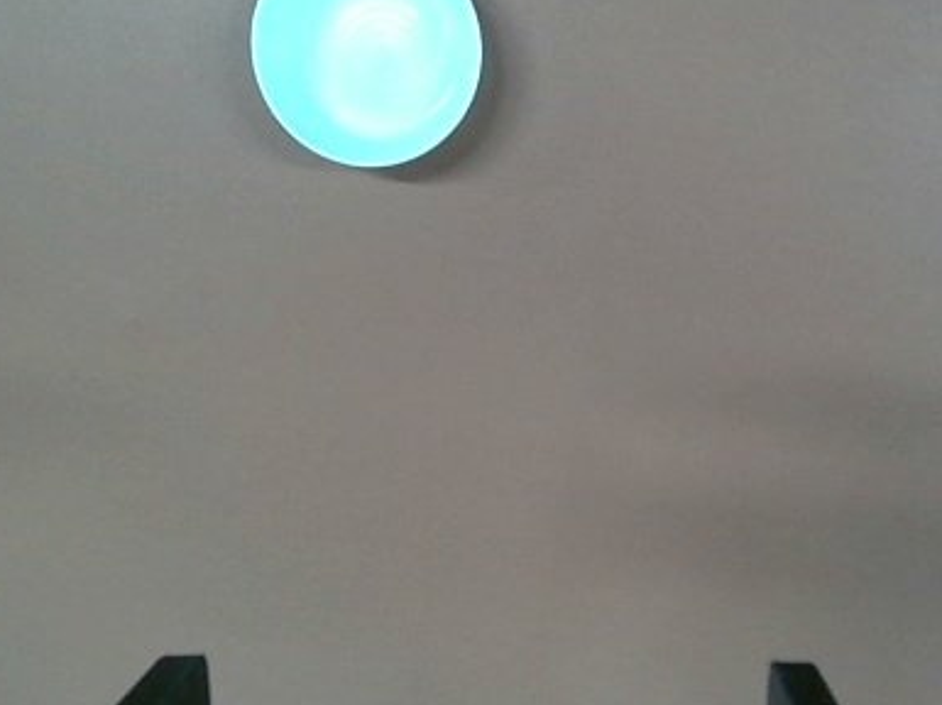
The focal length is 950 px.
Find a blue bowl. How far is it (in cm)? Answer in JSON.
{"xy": [368, 45], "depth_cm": 52.7}
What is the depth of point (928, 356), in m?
0.554
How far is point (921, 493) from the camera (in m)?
0.570
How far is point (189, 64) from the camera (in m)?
0.531
